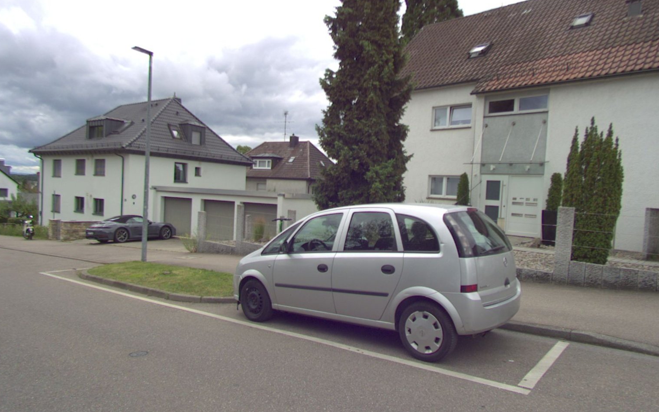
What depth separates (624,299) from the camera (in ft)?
22.7

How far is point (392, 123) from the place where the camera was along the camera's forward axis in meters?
12.9

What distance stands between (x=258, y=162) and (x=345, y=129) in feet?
113

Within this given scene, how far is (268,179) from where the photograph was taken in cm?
4396

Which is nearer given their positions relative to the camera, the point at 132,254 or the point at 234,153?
the point at 132,254

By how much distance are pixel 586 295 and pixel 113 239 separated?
63.8 ft

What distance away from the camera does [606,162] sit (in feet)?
29.5

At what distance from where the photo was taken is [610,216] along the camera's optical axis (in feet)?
29.6

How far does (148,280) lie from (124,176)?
21.7m

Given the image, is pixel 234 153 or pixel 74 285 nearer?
pixel 74 285

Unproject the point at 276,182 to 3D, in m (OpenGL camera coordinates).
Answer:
(-5.36, 2.30, -43.66)

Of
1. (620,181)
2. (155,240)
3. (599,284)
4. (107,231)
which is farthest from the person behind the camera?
(155,240)

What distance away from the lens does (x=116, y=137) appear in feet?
104

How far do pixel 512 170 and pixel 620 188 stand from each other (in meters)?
5.81

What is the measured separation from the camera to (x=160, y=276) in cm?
997

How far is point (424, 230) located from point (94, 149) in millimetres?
32025

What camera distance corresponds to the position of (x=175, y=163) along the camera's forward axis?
31193mm

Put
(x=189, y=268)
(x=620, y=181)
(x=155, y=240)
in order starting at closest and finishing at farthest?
(x=620, y=181)
(x=189, y=268)
(x=155, y=240)

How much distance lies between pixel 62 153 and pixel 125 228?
55.7 feet

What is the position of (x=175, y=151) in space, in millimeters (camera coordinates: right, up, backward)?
(-11372, 3916, -31528)

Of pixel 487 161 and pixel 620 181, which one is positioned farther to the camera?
pixel 487 161

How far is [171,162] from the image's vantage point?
3090 centimetres

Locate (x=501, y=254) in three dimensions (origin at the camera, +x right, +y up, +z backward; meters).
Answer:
(1.78, -0.49, -4.52)
